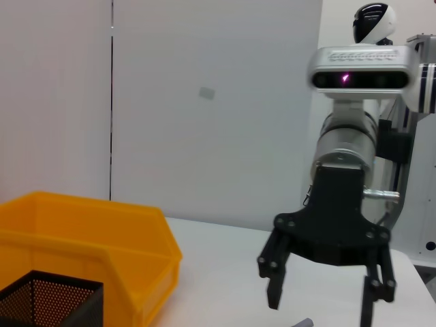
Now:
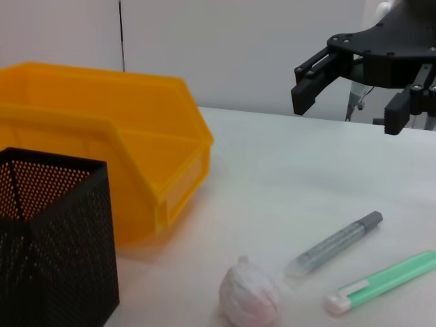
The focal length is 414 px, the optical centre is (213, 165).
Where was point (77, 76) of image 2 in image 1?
[77, 204]
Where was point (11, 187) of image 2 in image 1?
[30, 300]
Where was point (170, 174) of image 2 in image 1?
[146, 283]
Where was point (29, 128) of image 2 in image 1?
[43, 252]
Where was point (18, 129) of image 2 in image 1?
[34, 252]
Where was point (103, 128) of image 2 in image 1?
[100, 254]
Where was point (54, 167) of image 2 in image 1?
[64, 286]
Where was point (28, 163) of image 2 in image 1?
[45, 282]
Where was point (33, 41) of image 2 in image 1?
[40, 170]
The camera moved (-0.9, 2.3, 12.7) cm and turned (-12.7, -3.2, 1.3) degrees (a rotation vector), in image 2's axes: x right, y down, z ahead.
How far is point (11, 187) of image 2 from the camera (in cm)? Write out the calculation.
Match in image 1: (30, 300)
Lens distortion: small
With the camera's turn undone = (30, 300) rotated by (12.7, 3.2, -1.3) degrees = (66, 206)
Parallax in x = 66 - 11 = 55 px
Pixels from centre = 66 - 213 = -147 px
Depth = (focal length * move right - pixels from centre * move ahead) / parallax = (414 * (-0.9) - (-147) * 12.7) / 55 = (-372.6 - (-1866.9)) / 55 = 1494.3 / 55 = 27.2 cm
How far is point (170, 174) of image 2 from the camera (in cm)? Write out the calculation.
Match in image 1: (146, 283)
Lens distortion: small
With the camera's turn undone = (146, 283) rotated by (12.7, 3.2, -1.3) degrees = (173, 189)
Parallax in y = 189 - 174 = 15 px
Pixels from centre = 189 - 165 = 24 px
Depth = (focal length * move down - pixels from centre * move ahead) / parallax = (414 * 2.3 - 24 * 12.7) / 15 = (952.2 - 304.8) / 15 = 647.4 / 15 = 43.2 cm
